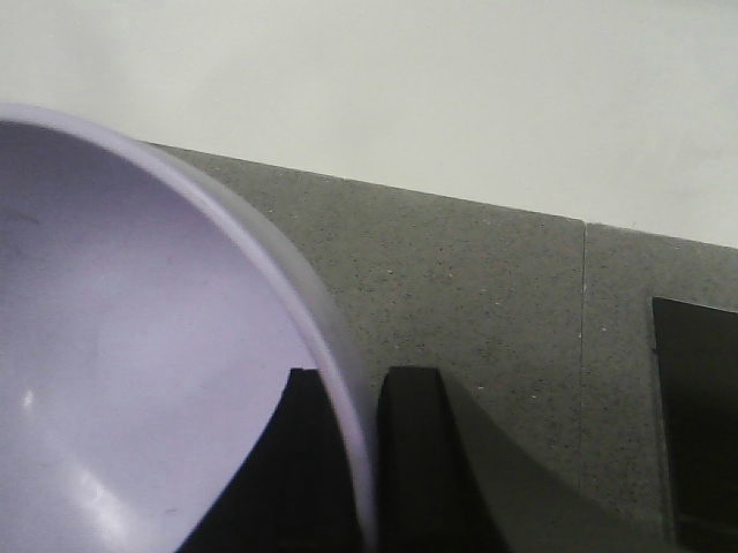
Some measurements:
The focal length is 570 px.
pixel (105, 262) distance from lens - 5.8 inches
pixel (574, 334) camera range - 20.0 inches
pixel (118, 150) or pixel (15, 498) nearer camera - pixel (118, 150)
pixel (444, 214) depth from viewpoint - 25.2 inches
farthest of pixel (510, 90) and pixel (329, 466) - pixel (510, 90)
pixel (118, 150) to pixel (15, 498) dist - 4.6 inches
